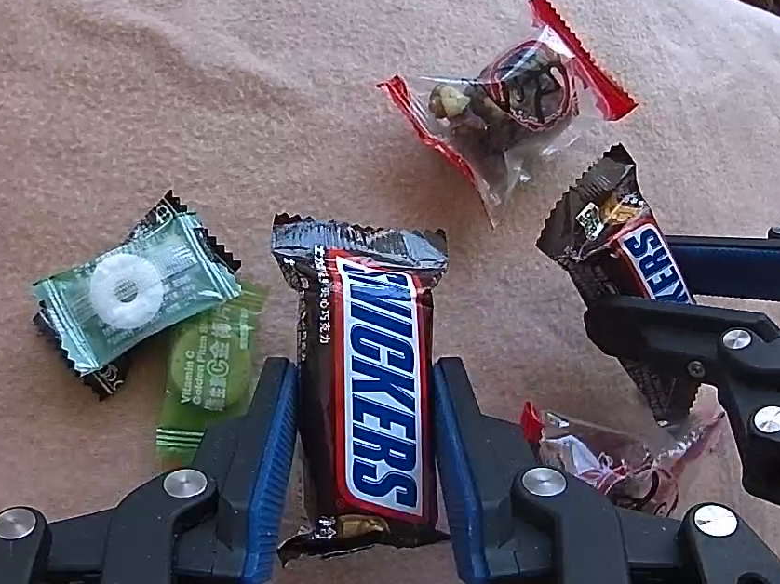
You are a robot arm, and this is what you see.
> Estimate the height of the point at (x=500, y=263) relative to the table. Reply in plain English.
Its height is 0.000 m.
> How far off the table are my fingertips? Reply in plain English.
I'd estimate 0.018 m.
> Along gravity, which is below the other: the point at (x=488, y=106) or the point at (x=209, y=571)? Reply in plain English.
It's the point at (x=488, y=106).
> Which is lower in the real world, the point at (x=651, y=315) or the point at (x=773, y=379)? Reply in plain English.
The point at (x=651, y=315) is lower.
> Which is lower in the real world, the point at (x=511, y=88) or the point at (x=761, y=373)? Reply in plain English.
The point at (x=511, y=88) is lower.
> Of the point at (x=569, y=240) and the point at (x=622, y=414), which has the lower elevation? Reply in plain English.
The point at (x=622, y=414) is lower.
